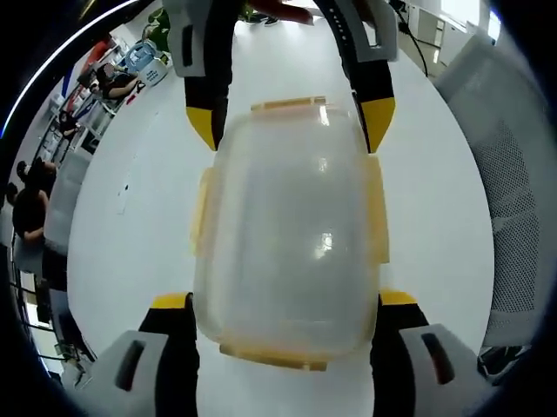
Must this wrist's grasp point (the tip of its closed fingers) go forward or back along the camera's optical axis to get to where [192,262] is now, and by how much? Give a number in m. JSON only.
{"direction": "forward", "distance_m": 0.060}

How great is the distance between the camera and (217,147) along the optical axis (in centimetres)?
13.5

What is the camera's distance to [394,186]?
0.16 m

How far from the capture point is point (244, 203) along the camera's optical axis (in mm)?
147

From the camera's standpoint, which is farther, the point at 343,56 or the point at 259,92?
the point at 259,92

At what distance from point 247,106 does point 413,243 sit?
28.0 centimetres

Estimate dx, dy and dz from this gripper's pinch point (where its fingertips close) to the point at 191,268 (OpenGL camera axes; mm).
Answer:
(-101, -17, -58)

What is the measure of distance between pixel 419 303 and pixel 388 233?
0.08 meters

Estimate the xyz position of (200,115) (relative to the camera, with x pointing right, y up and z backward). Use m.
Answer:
(-0.055, 0.063, -0.104)

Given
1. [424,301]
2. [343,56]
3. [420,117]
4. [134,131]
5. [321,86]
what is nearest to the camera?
[343,56]

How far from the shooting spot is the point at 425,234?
0.457ft

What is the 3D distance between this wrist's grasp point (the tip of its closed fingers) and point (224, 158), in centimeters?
11.7

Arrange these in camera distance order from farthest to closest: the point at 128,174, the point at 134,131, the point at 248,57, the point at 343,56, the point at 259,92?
the point at 134,131 → the point at 248,57 → the point at 128,174 → the point at 259,92 → the point at 343,56

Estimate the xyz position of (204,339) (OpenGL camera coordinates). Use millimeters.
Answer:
(-86, -144, -151)

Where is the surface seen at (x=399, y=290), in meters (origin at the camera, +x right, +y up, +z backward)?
(0.107, -0.075, -0.131)

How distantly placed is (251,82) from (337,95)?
6.21 inches

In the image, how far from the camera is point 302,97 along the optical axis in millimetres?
227

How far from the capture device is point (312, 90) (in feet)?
0.75

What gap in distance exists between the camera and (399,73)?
0.21m

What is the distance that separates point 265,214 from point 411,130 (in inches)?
8.13

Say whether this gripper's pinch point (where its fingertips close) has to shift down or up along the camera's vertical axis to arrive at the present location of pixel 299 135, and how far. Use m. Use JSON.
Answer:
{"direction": "up", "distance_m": 0.115}

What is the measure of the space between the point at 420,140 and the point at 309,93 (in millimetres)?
167

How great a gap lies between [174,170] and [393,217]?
0.29m

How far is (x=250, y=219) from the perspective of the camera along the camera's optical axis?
143mm

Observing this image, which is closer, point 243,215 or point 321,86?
point 243,215

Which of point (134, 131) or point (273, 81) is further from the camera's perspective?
point (134, 131)

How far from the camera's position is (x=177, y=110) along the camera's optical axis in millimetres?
303
